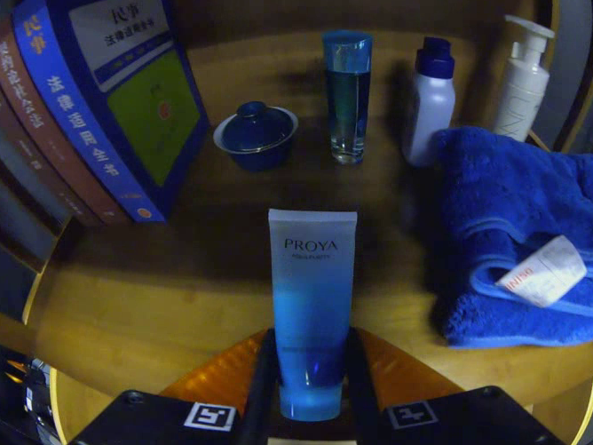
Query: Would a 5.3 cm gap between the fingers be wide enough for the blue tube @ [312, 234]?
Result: Yes.
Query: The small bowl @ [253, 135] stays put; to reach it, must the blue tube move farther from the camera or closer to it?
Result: Farther.
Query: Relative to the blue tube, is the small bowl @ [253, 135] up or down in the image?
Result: Up.
